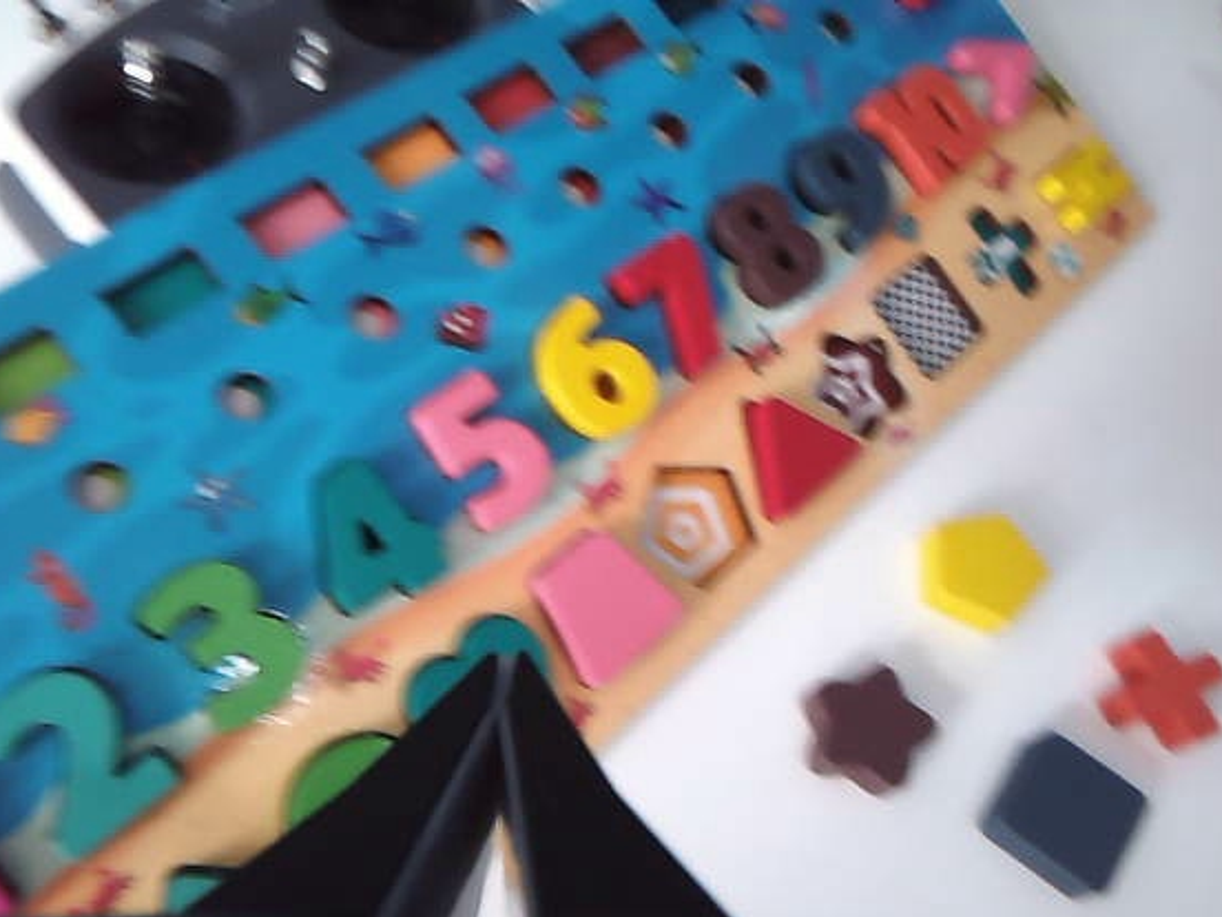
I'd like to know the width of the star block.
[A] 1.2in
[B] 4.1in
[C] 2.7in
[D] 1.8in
A
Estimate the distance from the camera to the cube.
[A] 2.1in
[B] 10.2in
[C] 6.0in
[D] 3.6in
B
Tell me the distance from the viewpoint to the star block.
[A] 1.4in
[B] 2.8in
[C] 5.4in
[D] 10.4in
D
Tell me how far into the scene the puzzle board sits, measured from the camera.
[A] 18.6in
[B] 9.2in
B
